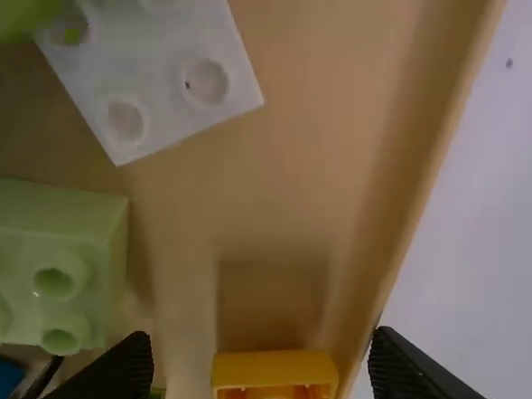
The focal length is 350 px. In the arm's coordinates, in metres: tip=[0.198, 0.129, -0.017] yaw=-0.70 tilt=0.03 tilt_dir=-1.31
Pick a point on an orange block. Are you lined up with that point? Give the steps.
Orange block: at (273, 370)
Going straight down, the gripper lands at: (262, 348)
Offset right in the picture: about 0.002 m
Offset up in the picture: about 0.001 m
Picture right, in the arm's axes = (cos(yaw), sin(yaw)) = (cos(-0.70), sin(-0.70)) = (0.765, -0.644)
Picture up, in the arm's axes = (-sin(yaw), cos(yaw)) = (0.644, 0.765)
Move = offset right * picture right + offset up * picture up = 0.002 * (0.765, -0.644) + 0.001 * (0.644, 0.765) = (0.002, -0.001) m
Target = tip + move = (0.198, 0.129) + (0.002, -0.001) = (0.200, 0.128) m
Length of the move = sqrt(0.002^2 + (-0.001)^2) = 0.002 m
Lined up (within 0.02 m)? 0.002 < 0.02, so yes
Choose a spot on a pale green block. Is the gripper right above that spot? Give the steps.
Pale green block: at (40, 263)
Going straight down, the gripper lands at: (262, 348)
Offset right in the picture: about -0.042 m
Offset up in the picture: about 0.038 m
Picture right, in the arm's axes = (cos(yaw), sin(yaw)) = (cos(-0.70), sin(-0.70)) = (0.765, -0.644)
Picture up, in the arm's axes = (-sin(yaw), cos(yaw)) = (0.644, 0.765)
Move = offset right * picture right + offset up * picture up = -0.042 * (0.765, -0.644) + 0.038 * (0.644, 0.765) = (-0.008, 0.056) m
Target = tip + move = (0.198, 0.129) + (-0.008, 0.056) = (0.190, 0.185) m
Length of the move = sqrt((-0.008)^2 + 0.056^2) = 0.057 m
Lined up (within 0.02 m)? 0.057 >= 0.02, so no
